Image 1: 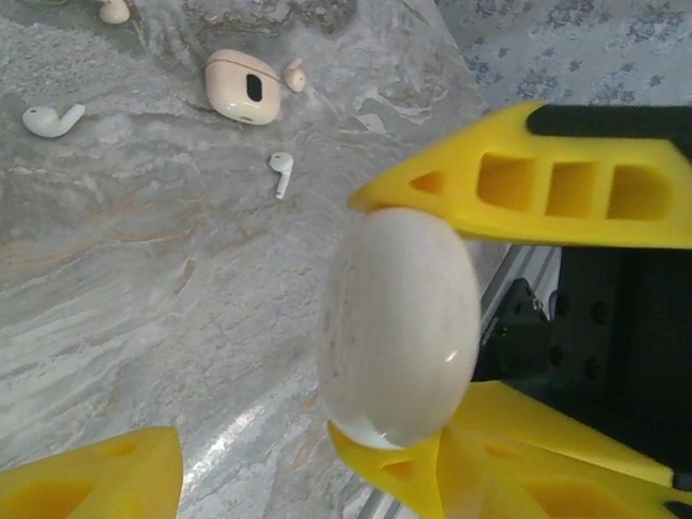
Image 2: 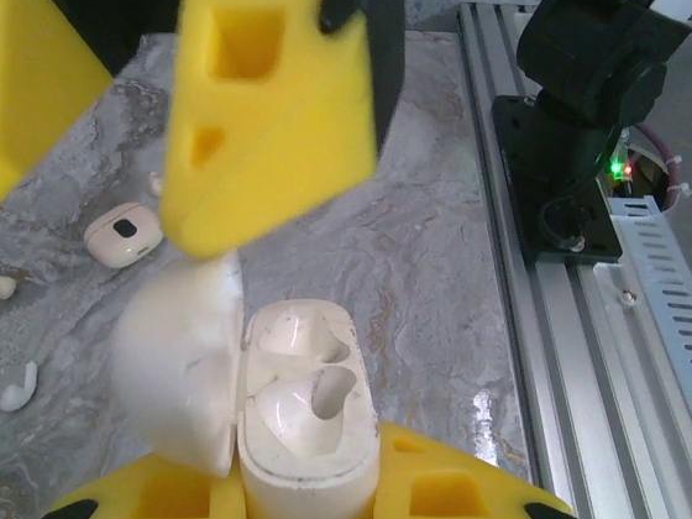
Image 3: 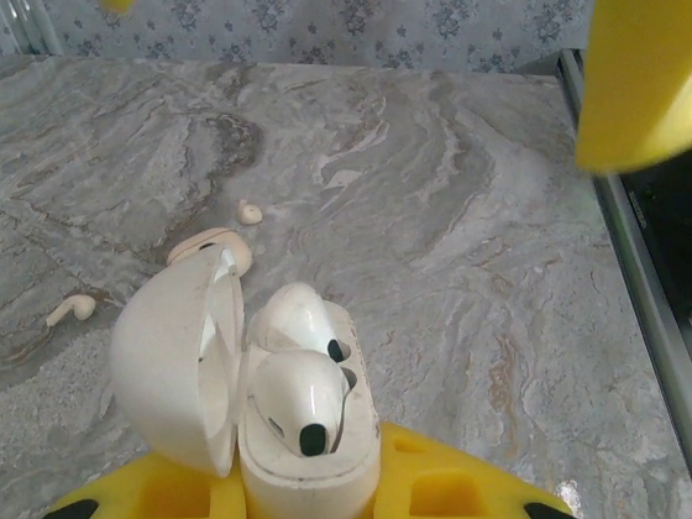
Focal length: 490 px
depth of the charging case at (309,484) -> The z-distance from the camera to the charging case at (309,484) is 57 mm.
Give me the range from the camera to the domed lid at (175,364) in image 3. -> The domed lid at (175,364) in image 3 is at a depth of 58 mm.
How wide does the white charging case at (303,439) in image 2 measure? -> The span of the white charging case at (303,439) in image 2 from edge to edge is 41 mm.
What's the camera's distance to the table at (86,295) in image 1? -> The distance from the camera to the table at (86,295) in image 1 comes out to 242 mm.
